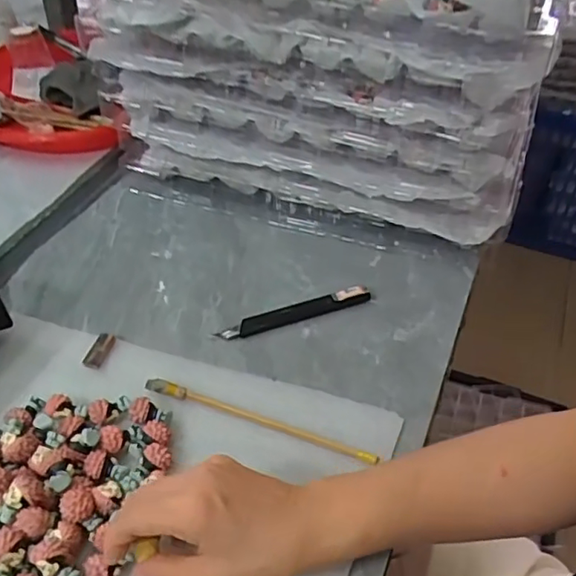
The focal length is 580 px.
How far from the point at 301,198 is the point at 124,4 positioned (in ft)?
0.705

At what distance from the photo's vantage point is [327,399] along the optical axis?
440 mm

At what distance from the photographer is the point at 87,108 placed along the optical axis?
2.461ft

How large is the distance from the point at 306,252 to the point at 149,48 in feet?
0.753

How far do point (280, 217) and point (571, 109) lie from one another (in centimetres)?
138.7

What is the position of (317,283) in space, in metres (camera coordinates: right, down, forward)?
(0.029, -0.001, 0.547)

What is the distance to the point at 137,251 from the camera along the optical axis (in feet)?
1.931

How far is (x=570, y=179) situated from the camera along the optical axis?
1.765 metres

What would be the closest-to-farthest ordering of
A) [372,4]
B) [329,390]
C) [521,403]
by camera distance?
[329,390], [372,4], [521,403]

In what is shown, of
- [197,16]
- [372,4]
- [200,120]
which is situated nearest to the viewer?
[372,4]

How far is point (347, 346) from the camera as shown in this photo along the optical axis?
491 mm

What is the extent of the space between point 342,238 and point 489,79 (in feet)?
0.639

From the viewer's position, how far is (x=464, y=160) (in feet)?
1.668

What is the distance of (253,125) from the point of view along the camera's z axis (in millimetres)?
584

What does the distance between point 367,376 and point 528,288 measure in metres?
1.573

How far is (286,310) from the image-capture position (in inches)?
20.16

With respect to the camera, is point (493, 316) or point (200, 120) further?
point (493, 316)

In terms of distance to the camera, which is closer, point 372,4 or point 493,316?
point 372,4

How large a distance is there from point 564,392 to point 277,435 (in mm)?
1809

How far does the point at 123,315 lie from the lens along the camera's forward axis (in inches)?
20.43

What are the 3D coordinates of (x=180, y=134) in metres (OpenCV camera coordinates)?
(-0.101, -0.142, 0.603)

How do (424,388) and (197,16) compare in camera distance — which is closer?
(424,388)

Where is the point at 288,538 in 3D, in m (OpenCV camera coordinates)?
(0.000, 0.134, 0.292)
